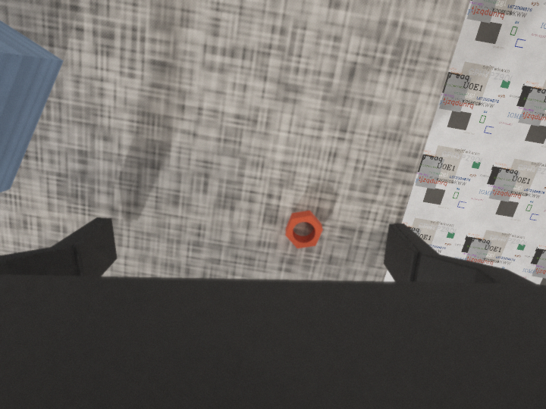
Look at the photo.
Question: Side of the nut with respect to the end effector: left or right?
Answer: Right, judging by the image.

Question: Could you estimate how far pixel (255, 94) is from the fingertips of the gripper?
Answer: About 5.6 cm from pixel (255, 94).

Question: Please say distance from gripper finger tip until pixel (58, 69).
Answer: approx 9.4 cm

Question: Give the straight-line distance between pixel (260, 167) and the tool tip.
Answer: roughly 3.0 cm

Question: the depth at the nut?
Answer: Around 13.9 cm.

